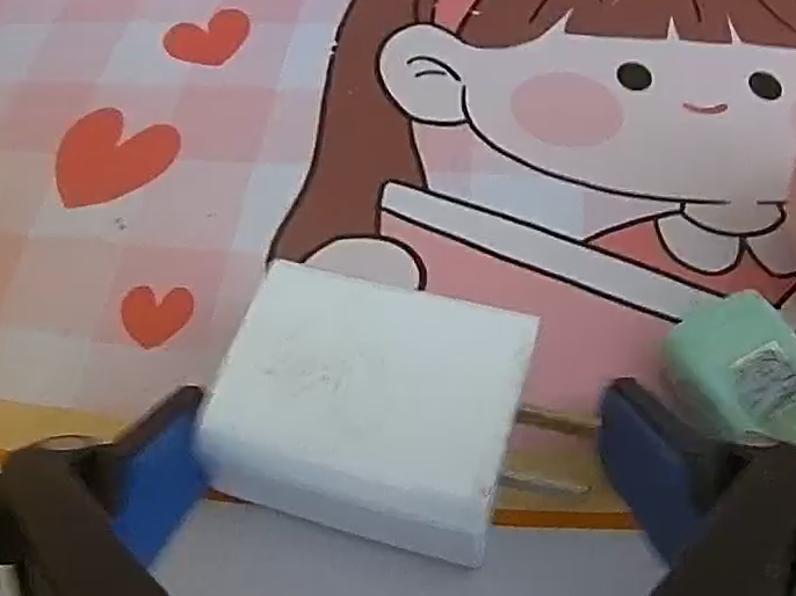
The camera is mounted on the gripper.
If the aim is to nudge the mint green tube so it ends up nearer the white plug charger, should the gripper contact the mint green tube on its right or left side from the camera's perspective?
Options: left | right

right

To switch this shot from landscape to portrait, suppose you rotate it a quarter turn to the right, clockwise. Would the white plug charger then sit below or above the mint green tube?
Options: above | below

above

